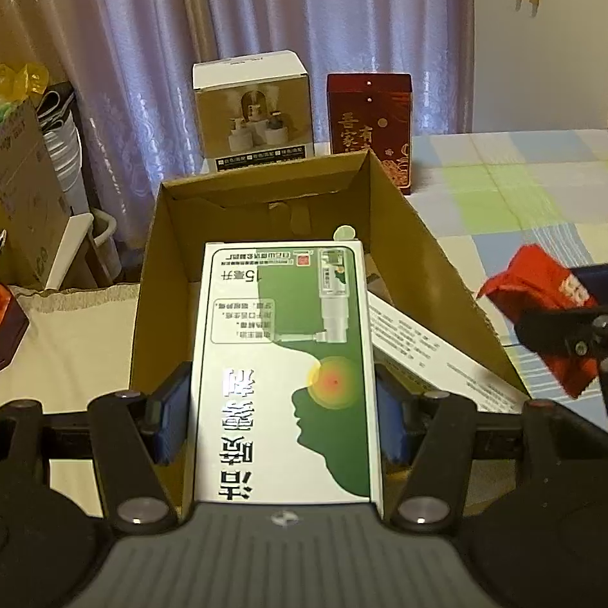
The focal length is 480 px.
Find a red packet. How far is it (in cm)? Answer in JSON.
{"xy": [370, 105], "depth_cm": 55.2}
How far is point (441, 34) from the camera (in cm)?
141.4
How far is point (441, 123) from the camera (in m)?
1.62
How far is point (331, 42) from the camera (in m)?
1.48
